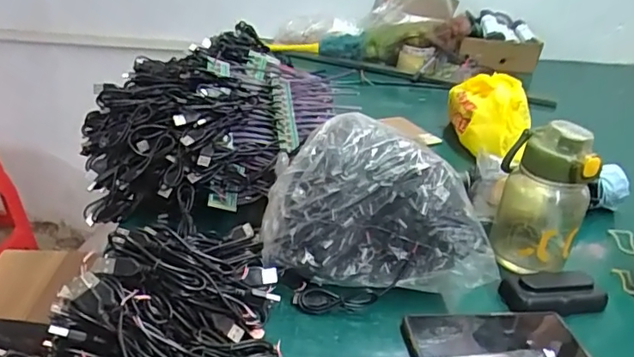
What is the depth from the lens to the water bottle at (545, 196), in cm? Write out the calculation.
Edges: (566, 120), (513, 272)
True size across the view ≈ 18.1 cm
Size in the image = √((566 − 513)² + (272 − 120)²) = 161 px
Focal length ≈ 510 px
Distance from the camera = focal length × true size ÷ size in the image = 510 × 18.1 ÷ 161 = 57.3 cm
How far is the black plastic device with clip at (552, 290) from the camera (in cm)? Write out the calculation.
Edges: (501, 298), (606, 292)
True size across the view ≈ 11.2 cm
Size in the image = √((606 − 501)² + (298 − 292)²) = 105 px
Distance from the camera = focal length × true size ÷ size in the image = 510 × 11.2 ÷ 105 = 54.4 cm
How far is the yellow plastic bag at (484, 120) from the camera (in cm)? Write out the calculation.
Edges: (501, 73), (501, 158)
True size across the view ≈ 14.8 cm
Size in the image = 158 − 73 = 85 px
Distance from the camera = focal length × true size ÷ size in the image = 510 × 14.8 ÷ 85 = 88.8 cm
